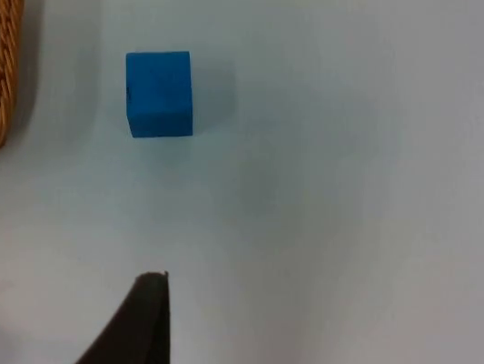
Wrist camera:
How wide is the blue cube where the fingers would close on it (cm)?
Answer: 4.8 centimetres
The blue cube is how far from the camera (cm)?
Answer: 40.7 centimetres
